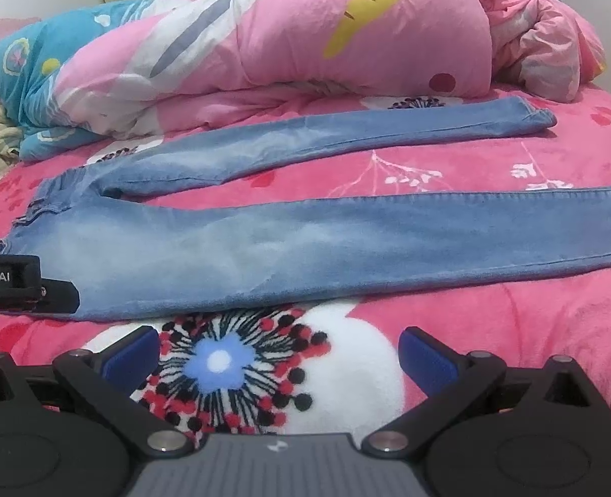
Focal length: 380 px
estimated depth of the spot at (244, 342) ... 23.5 centimeters
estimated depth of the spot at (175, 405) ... 21.5 centimeters
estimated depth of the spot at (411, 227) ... 31.2 centimeters
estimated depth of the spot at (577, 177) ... 35.2 centimeters
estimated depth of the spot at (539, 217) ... 29.3 centimeters
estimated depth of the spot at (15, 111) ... 81.7 centimeters
